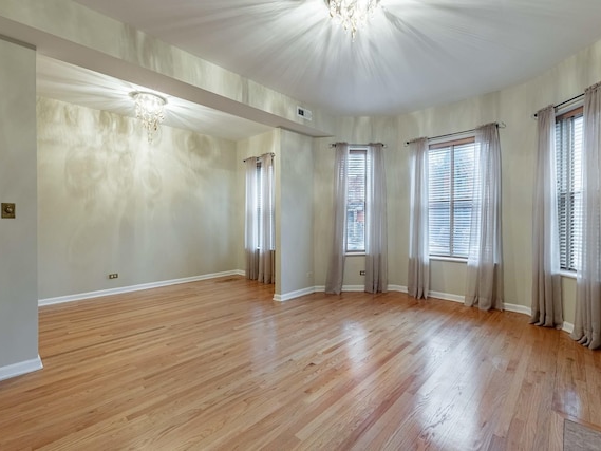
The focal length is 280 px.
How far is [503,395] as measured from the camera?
210 cm

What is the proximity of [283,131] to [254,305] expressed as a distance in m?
2.79

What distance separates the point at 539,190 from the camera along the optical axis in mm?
3542

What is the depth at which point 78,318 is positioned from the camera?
351cm

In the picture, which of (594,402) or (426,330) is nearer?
(594,402)

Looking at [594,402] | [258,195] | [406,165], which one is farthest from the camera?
[258,195]

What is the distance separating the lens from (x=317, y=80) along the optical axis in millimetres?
3627

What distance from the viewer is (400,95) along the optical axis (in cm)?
416

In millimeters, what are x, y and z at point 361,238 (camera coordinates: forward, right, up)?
(5137, 1103, -231)

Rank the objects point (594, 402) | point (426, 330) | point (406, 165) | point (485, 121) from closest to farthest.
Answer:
point (594, 402)
point (426, 330)
point (485, 121)
point (406, 165)

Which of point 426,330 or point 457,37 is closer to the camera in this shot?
point 457,37

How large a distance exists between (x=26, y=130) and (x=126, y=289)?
10.9ft

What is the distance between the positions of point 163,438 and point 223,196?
5.30m

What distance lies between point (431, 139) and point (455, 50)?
1824 millimetres

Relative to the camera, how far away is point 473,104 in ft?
14.2

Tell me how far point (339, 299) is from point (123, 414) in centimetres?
333

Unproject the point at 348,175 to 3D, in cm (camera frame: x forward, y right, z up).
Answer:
(505, 84, 89)

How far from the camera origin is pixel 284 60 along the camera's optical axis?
10.3ft

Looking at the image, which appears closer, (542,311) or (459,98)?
(542,311)

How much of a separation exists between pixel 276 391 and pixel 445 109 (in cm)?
470

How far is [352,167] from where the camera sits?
5122 mm

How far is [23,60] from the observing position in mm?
2251

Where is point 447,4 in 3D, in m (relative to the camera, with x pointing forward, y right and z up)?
(2.34, 1.20, 1.81)
